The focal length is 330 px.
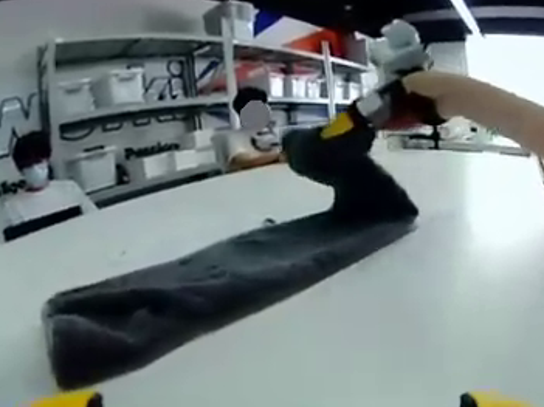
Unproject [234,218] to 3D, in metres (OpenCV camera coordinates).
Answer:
(-0.074, 0.030, 0.653)

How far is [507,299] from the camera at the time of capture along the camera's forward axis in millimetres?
246

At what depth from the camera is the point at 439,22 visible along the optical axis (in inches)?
188.34

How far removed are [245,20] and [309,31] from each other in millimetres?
1800

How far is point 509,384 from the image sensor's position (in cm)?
14.9

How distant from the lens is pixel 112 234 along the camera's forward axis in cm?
67.4

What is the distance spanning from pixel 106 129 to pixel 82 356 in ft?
8.603

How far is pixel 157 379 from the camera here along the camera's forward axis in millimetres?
210

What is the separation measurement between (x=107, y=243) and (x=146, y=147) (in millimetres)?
2254

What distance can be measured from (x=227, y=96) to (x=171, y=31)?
0.968m

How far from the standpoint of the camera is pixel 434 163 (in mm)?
1256

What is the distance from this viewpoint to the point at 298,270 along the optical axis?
1.100ft

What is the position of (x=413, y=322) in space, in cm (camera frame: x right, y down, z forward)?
(11.8, 9.8, 24.3)

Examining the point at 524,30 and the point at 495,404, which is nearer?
the point at 495,404

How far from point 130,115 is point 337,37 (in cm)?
371.6

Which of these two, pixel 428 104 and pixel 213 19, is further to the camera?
pixel 213 19

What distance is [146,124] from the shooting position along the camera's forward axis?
2.654 m

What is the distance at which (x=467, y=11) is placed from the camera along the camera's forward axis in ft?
12.610

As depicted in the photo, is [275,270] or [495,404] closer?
[495,404]

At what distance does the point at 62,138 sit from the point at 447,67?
19.868 ft

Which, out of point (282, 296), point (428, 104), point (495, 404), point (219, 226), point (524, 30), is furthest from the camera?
point (524, 30)

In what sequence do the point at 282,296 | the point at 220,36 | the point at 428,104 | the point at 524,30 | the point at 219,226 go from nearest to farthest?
the point at 282,296 → the point at 428,104 → the point at 219,226 → the point at 220,36 → the point at 524,30

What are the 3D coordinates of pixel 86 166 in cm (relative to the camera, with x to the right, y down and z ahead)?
(-127.7, -29.3, 199.3)
